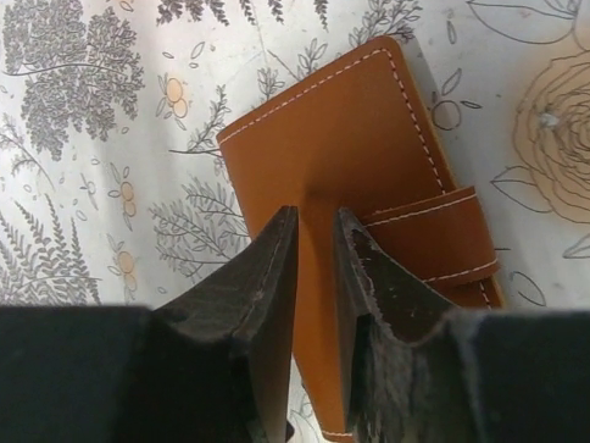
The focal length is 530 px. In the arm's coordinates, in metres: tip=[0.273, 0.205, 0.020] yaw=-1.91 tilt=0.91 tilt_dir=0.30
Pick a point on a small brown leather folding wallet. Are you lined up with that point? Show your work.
Small brown leather folding wallet: at (333, 149)
Where the gripper would land if it went straight down: (330, 215)
Error right in the picture ~ 0.000 m
Error up in the picture ~ 0.019 m
Picture right, in the arm's axes = (cos(yaw), sin(yaw)) = (cos(-1.91), sin(-1.91)) = (-0.333, -0.943)
Picture up, in the arm's axes = (-sin(yaw), cos(yaw)) = (0.943, -0.333)
Move = error right * picture right + error up * picture up = 0.000 * (-0.333, -0.943) + 0.019 * (0.943, -0.333) = (0.018, -0.006) m
Target = tip + move = (0.273, 0.205) + (0.018, -0.006) = (0.291, 0.199) m
Length of the move = sqrt(0.018**2 + (-0.006)**2) = 0.019 m
Lined up (within 0.02 m)? 0.019 < 0.02, so yes
